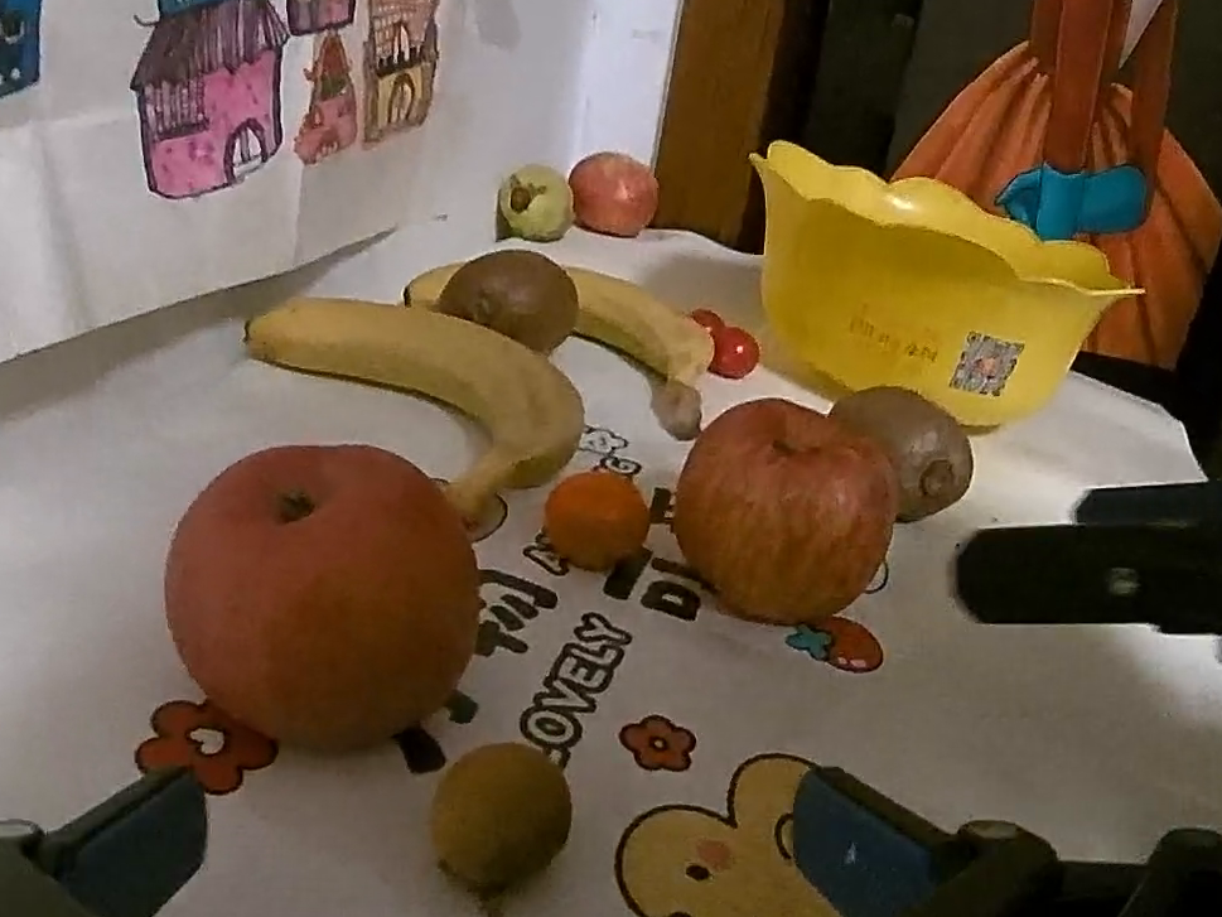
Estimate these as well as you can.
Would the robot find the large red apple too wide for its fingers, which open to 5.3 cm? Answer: Yes
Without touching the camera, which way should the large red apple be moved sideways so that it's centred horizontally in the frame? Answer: Right
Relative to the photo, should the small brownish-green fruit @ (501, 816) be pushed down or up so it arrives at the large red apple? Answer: Up
